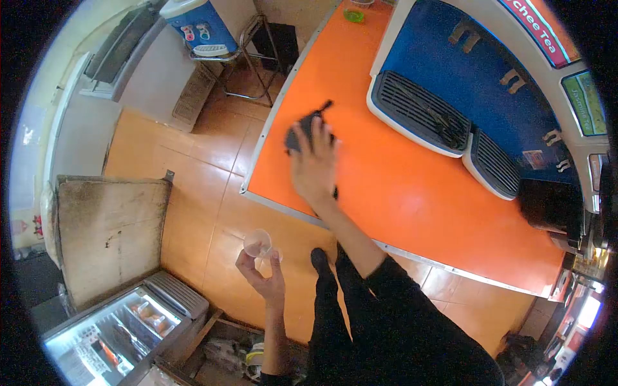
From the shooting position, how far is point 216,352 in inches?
39.28

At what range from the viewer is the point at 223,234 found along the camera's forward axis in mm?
1264

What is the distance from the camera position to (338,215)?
373 millimetres

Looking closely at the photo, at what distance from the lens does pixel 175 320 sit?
887 mm

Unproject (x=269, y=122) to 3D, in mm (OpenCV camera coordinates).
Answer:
(-97, -176, 416)

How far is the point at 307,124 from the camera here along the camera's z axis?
403 mm

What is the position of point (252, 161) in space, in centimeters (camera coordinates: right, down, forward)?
(-13.4, -8.5, 42.4)

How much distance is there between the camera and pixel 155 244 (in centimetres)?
115.3

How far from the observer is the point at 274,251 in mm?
387

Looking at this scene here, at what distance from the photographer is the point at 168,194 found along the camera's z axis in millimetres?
1230

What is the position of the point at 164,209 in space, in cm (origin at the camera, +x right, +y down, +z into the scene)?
(-112.9, 7.5, 120.5)

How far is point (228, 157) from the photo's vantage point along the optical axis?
1234mm
